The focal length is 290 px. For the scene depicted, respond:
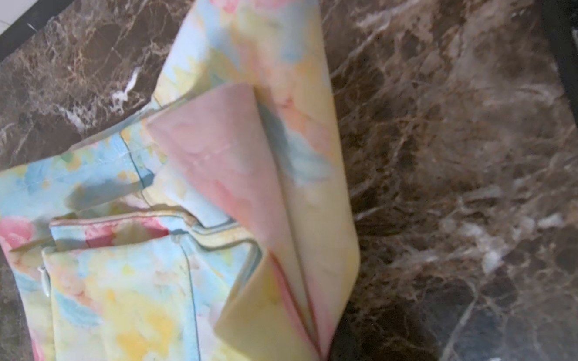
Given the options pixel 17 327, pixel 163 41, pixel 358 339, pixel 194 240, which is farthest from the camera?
pixel 17 327

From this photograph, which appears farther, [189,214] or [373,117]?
[189,214]

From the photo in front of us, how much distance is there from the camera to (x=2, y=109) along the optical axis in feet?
0.765

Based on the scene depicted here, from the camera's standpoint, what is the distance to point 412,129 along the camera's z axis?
108mm

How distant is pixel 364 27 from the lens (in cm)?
11.2

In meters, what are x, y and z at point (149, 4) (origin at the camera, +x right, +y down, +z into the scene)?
(-0.075, -0.089, 0.161)

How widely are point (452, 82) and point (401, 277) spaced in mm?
73

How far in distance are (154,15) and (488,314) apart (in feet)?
0.666

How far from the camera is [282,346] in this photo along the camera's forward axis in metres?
0.078

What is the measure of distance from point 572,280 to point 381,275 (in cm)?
6.5

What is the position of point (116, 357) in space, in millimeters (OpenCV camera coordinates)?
(-88, 85, 168)

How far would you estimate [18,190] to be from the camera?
0.592 feet

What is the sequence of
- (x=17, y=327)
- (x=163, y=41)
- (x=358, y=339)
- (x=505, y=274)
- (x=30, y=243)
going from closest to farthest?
(x=358, y=339) < (x=505, y=274) < (x=163, y=41) < (x=30, y=243) < (x=17, y=327)

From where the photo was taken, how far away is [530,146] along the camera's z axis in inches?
3.67

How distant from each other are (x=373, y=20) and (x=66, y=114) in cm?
19.9

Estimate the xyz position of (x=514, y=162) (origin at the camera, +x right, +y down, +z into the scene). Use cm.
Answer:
(8.0, -0.6, 9.6)

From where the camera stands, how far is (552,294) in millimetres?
97

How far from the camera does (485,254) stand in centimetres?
10.3

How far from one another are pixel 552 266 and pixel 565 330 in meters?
0.022

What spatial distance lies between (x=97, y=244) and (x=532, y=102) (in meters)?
0.200

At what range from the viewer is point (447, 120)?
0.103m

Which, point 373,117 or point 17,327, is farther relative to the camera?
point 17,327

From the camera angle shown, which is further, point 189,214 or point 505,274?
point 189,214
